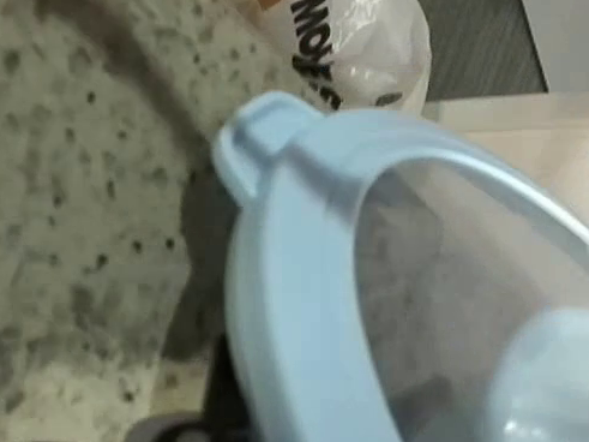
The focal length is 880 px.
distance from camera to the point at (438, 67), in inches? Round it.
66
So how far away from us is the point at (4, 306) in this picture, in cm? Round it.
15
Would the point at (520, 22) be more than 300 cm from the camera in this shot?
no
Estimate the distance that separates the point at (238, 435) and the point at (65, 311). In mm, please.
51
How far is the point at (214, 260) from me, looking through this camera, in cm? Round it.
19
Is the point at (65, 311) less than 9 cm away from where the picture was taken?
no
